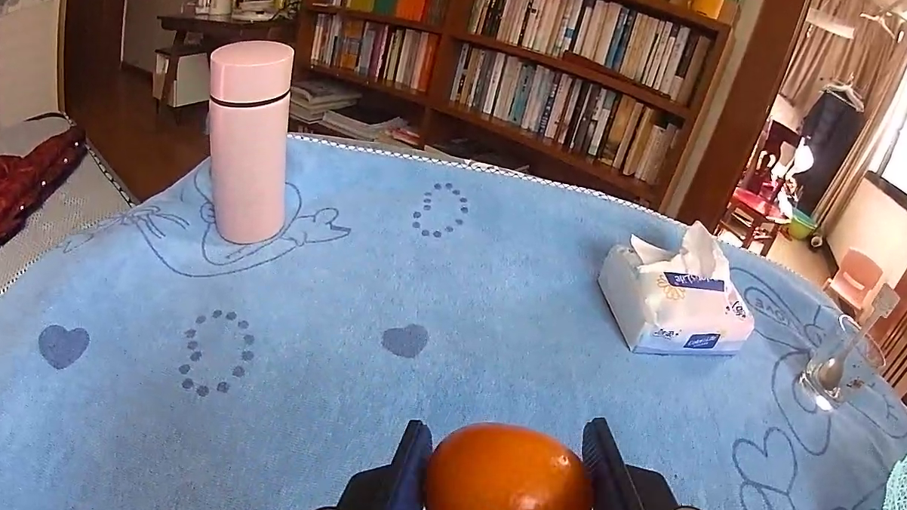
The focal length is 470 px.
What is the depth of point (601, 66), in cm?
117.5
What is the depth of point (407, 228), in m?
0.40
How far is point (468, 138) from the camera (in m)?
1.52
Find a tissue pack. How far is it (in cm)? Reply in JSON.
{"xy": [672, 303], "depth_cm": 35.2}
